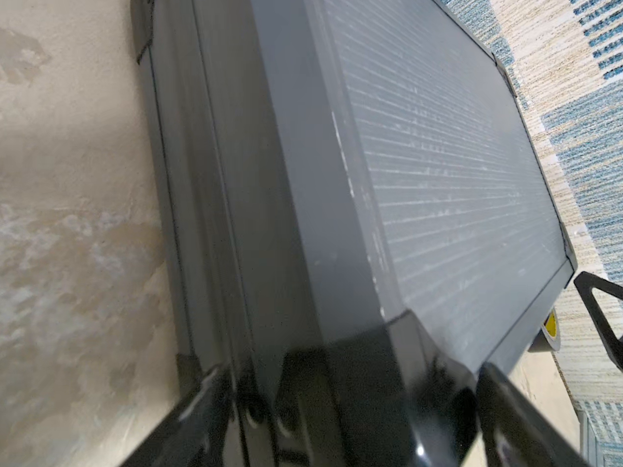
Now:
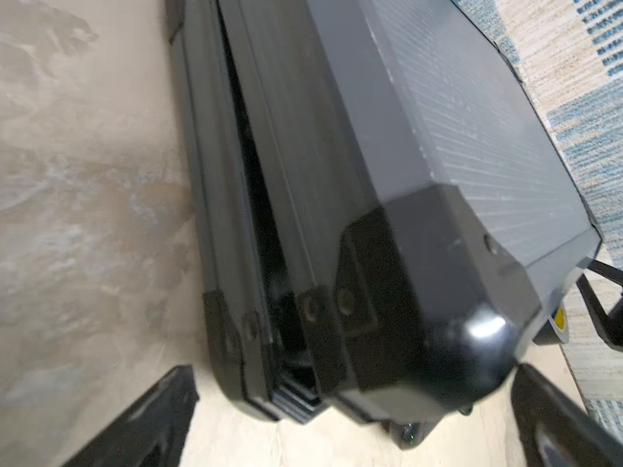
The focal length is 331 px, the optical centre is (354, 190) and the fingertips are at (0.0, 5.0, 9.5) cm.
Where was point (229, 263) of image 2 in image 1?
[203, 322]
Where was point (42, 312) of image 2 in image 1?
out of view
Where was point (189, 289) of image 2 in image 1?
[162, 346]
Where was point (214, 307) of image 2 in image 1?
[188, 370]
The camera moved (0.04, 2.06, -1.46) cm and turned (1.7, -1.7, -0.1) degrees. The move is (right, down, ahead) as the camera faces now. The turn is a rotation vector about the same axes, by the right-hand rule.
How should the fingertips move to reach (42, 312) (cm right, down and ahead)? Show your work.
In image 1: out of view, so can't triangulate
Depth ~ 11.0 cm
Right of the camera ~ -10.4 cm
Down from the camera ~ 3.8 cm
Offset = (right, down, depth) - fingertips = (-10.4, 3.8, 11.0) - (0.0, 5.0, 9.5) = (-10.4, -1.2, 1.5) cm
Between the fingers? no
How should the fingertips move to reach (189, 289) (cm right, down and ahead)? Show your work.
In image 1: (162, 346)
Lens distortion: small
With the camera's turn undone = (162, 346) rotated by (-1.7, 1.7, 0.1) degrees = (172, 355)
Parallax in y = 355 - 289 = 66 px
Pixels from centre = 355 - 190 = 165 px
Depth = (focal length * move down - pixels from centre * move ahead) / parallax = (331 * 2.06 - 165 * (-1.46)) / 66 = (681.86 - (-240.9)) / 66 = 922.76 / 66 = 14.0 cm
Right of the camera ~ -7.0 cm
Down from the camera ~ 3.9 cm
Offset = (right, down, depth) - fingertips = (-7.0, 3.9, 14.0) - (0.0, 5.0, 9.5) = (-7.0, -1.1, 4.5) cm
Between the fingers? no
